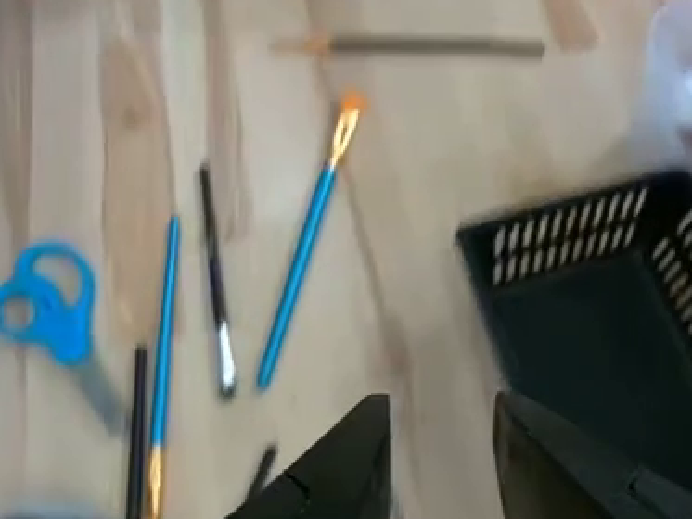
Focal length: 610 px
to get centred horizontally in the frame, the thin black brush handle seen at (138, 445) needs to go right.
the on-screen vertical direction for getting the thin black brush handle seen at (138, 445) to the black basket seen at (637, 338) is up
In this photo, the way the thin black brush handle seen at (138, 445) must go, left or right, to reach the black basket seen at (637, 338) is right.
